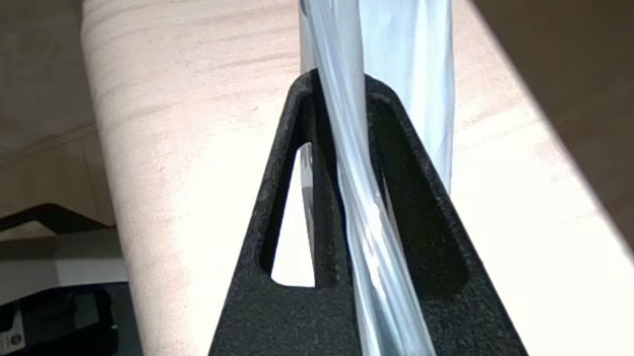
(1) Of the point at (1,151) and the point at (159,45), which has the smaller depth?
Solution: point at (159,45)
(2) Tell me whether the point at (101,328) is closer to the camera than the point at (567,1). Write 1 for yes and 0 for no.
Solution: 0
(3) Between the point at (581,71) and the point at (53,224), how much farther out is the latter, in cm? No need to be exact. Number only.
Solution: 56
(4) How far is the point at (581,71) away from the point at (631,39), in cm? No need to be exact. Number only.
Solution: 3
